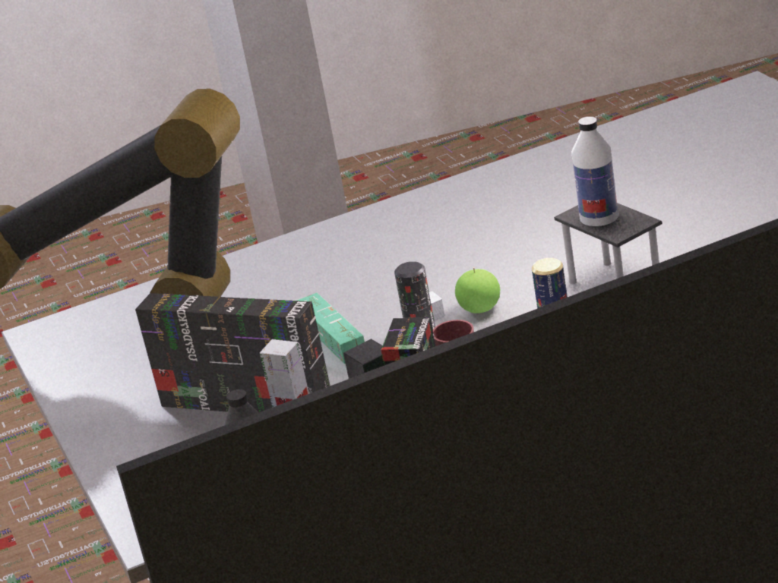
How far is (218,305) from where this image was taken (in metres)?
2.890

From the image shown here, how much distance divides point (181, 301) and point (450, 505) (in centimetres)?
71.1

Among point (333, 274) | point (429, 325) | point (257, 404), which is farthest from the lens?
point (333, 274)

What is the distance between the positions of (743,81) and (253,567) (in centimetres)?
190.5

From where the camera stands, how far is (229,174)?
5.560m

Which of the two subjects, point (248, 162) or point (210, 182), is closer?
point (210, 182)

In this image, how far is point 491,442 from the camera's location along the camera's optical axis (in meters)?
2.407

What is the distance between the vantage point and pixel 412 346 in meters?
2.701

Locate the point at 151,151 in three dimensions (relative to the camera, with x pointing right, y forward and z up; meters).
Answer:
(-0.395, 2.962, 0.233)

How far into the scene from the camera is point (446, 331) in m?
2.906

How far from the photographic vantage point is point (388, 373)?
229.4 centimetres

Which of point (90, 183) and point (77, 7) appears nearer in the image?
point (90, 183)

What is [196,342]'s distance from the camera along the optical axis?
9.570 ft

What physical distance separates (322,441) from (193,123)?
80.3 centimetres

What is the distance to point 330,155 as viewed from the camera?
4.632m

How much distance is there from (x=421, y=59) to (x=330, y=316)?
8.305ft

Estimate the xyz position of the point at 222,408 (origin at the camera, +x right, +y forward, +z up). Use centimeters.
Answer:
(-27.9, 297.2, -19.6)

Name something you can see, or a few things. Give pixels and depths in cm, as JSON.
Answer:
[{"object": "can", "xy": [413, 291], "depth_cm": 301.5}, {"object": "bottle", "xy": [594, 176], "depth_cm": 300.1}]
